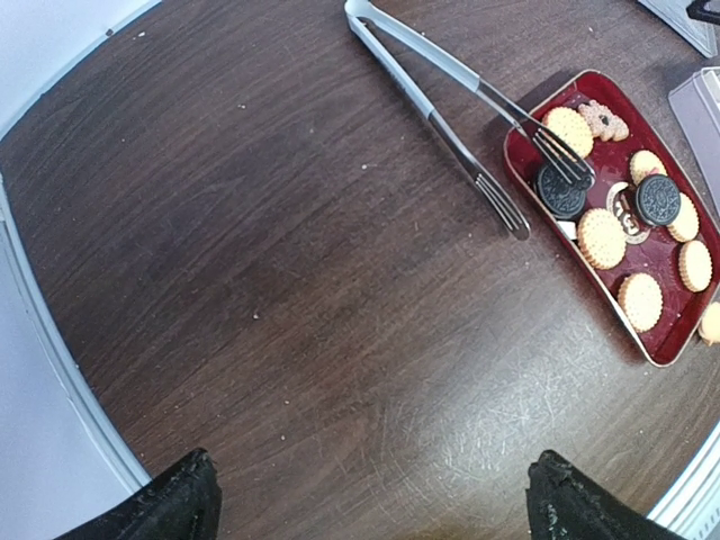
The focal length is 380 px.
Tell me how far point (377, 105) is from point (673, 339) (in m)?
0.325

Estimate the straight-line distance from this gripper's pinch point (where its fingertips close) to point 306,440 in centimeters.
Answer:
16.7

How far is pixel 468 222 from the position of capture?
266 millimetres

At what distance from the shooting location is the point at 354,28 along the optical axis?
0.271 m

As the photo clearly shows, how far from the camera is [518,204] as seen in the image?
27.1 cm

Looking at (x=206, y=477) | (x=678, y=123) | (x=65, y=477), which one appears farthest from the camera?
(x=678, y=123)

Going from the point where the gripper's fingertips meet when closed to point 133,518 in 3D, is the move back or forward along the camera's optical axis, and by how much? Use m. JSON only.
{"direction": "back", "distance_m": 0.037}

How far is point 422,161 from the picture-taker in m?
0.269

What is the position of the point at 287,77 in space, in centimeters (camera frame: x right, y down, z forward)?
(-6.6, -16.5, 27.1)

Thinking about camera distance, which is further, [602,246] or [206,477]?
[602,246]

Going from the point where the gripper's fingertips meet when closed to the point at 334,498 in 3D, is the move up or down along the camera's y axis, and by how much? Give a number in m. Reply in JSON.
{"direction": "down", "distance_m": 0.102}

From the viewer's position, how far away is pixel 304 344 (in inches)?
9.87

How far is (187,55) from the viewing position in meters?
0.270

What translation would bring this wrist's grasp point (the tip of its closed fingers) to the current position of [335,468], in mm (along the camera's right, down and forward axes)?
(-25, 78, 150)

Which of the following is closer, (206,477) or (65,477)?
(206,477)

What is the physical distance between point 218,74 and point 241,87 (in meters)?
0.027

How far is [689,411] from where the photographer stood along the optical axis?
0.262 metres

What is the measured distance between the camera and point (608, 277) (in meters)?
0.267

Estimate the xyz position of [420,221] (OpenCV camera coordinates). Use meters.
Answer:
(0.036, -0.043, 0.264)

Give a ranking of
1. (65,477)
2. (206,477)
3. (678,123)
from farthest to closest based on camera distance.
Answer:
(678,123) > (65,477) > (206,477)

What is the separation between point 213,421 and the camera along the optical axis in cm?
24.1

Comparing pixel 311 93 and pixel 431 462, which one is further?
pixel 311 93

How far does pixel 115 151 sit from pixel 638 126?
46.8 centimetres

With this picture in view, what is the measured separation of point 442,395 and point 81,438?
30.4cm

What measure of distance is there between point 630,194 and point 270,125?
309 mm

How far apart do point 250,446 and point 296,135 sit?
22.8 centimetres

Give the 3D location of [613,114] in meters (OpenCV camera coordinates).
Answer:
(0.231, -0.158, 0.283)
